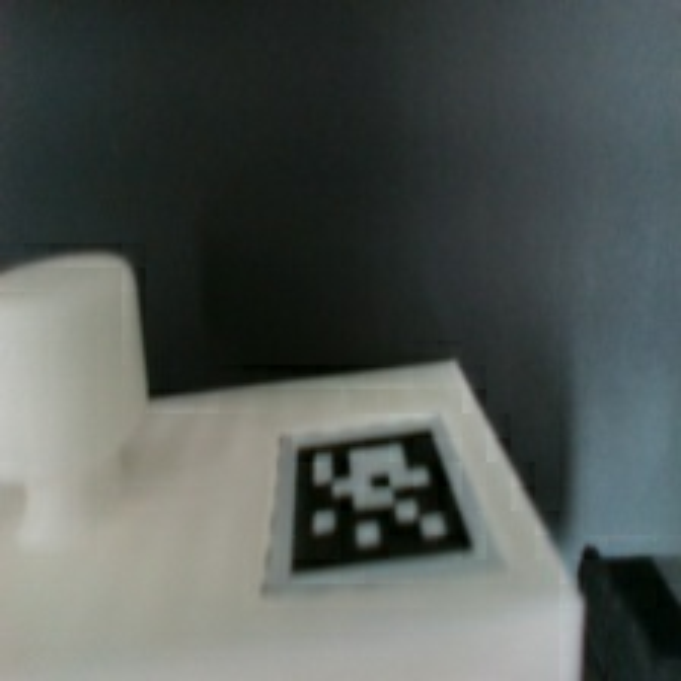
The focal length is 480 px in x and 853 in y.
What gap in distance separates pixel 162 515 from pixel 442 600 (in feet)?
0.114

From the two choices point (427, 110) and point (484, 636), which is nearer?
point (484, 636)

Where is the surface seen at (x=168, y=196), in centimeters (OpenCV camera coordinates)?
(-2.9, -1.3, 7.9)

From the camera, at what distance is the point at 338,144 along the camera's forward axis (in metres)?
0.079

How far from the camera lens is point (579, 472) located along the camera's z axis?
90 millimetres

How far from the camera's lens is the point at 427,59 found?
7.8cm

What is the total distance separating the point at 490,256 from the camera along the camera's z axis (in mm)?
83

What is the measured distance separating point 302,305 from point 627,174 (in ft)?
0.186

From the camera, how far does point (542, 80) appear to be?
0.259 feet

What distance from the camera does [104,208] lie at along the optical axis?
79 mm

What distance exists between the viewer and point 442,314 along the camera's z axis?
84mm

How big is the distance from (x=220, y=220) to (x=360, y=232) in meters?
0.023

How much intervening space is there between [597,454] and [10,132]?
0.105m

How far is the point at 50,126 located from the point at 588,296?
0.300 feet

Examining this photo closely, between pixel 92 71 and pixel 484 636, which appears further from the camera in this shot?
pixel 92 71

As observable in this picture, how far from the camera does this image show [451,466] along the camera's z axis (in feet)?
0.209

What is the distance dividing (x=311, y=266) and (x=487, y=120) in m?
0.032

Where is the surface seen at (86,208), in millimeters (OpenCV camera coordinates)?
(-42, -12, 79)

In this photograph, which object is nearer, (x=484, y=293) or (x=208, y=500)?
(x=208, y=500)

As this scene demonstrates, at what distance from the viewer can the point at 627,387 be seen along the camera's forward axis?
0.088m

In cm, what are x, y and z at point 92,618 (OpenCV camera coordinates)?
(-2.6, 1.6, 4.9)
